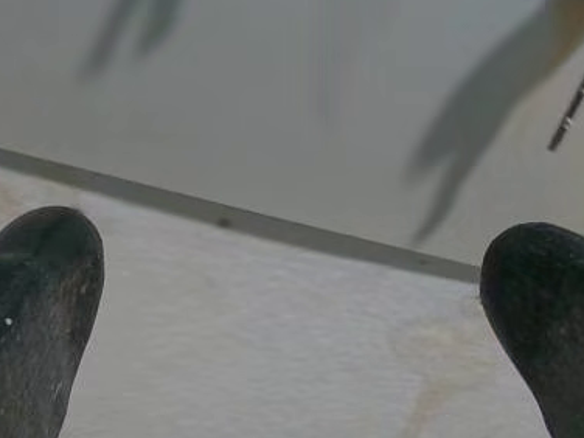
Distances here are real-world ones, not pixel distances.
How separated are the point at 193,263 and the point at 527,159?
0.133 m

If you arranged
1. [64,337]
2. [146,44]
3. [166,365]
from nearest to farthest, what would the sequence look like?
[64,337] < [146,44] < [166,365]

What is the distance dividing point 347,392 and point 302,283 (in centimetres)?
6.8

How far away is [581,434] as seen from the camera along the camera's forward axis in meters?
0.081

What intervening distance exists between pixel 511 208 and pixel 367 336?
8.1cm

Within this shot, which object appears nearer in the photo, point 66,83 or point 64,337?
point 64,337

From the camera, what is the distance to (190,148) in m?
0.222

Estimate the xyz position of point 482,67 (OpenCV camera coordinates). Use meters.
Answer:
(0.066, -0.053, 0.222)

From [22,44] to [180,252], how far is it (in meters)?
0.094

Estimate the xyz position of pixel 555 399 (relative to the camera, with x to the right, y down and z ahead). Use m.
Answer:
(0.035, 0.024, 0.087)

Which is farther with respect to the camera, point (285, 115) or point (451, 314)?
point (451, 314)

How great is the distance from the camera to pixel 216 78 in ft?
0.687

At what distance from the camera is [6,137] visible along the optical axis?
21.0cm

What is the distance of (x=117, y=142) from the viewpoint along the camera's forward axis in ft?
0.710

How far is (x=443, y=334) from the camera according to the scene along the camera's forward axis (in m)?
0.288

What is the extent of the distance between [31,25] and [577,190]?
209 mm

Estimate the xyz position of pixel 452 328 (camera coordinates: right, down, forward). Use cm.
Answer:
(7.1, 4.8, 28.7)

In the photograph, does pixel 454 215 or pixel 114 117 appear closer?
pixel 114 117

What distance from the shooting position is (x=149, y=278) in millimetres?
249

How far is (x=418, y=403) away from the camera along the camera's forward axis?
0.309 meters

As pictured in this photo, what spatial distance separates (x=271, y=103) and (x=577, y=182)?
12.6 centimetres

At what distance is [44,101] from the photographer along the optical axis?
0.205 metres

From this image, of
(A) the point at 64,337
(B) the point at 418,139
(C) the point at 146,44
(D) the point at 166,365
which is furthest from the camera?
(D) the point at 166,365
